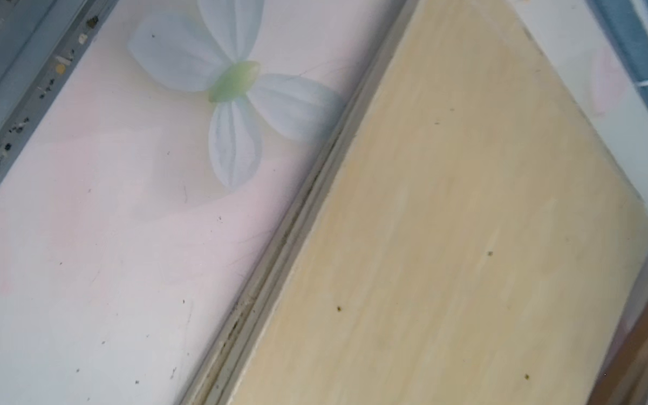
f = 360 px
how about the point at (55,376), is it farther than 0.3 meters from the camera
no
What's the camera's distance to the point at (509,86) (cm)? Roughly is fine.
~27 centimeters
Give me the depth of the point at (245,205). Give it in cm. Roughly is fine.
~20 centimeters
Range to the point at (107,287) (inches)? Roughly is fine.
~7 inches
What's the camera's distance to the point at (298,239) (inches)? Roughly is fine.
~8 inches
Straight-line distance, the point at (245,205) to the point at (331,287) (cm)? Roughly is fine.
~7 centimeters
